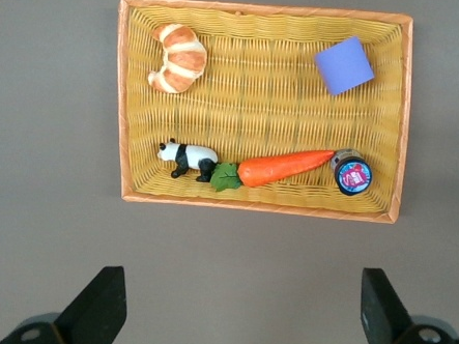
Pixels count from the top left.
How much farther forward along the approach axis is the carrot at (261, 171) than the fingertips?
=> 42.6 centimeters
